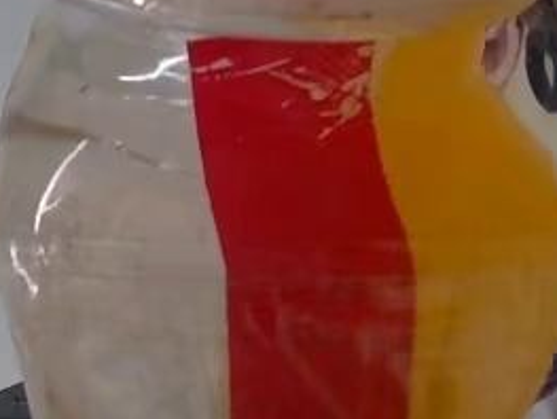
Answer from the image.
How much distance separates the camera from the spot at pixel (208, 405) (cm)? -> Around 5.8 cm
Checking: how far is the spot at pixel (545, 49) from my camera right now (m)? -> Around 0.562 m
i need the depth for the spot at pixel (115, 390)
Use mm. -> Around 58 mm
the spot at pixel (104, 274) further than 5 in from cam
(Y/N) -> N
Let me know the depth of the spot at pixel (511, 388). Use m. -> Around 0.064 m
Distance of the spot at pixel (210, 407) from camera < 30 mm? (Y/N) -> N
